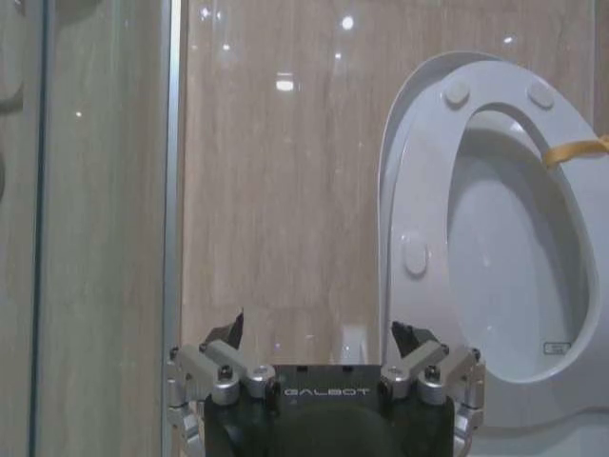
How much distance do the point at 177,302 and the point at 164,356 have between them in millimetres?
92

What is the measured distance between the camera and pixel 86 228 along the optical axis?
0.726m

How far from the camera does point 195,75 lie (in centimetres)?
77.8

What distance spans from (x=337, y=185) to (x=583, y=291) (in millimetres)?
494

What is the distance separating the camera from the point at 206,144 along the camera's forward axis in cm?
76.6

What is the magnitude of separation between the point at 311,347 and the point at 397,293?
1.280 ft

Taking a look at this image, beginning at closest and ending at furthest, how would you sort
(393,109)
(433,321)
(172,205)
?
(433,321), (393,109), (172,205)

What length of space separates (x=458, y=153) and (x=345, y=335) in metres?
0.337

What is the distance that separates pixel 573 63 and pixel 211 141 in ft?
3.107

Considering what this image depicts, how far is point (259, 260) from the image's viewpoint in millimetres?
757

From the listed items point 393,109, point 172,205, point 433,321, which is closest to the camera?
point 433,321

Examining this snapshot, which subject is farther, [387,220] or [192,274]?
[192,274]

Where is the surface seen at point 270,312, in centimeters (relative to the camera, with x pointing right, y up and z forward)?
(-8.4, -14.3, 75.1)

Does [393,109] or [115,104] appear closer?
[393,109]

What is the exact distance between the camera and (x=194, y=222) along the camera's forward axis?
75.0cm

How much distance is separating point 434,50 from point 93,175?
0.880 m

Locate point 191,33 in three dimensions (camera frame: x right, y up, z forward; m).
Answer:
(-0.288, 0.381, 0.783)

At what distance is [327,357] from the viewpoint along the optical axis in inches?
29.79

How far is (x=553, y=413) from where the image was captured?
42.6 cm

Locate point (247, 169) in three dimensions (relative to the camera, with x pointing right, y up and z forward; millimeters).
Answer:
(-143, 119, 770)

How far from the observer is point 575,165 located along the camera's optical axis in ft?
1.468

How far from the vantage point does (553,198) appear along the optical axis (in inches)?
19.19

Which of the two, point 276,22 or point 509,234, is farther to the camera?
point 276,22
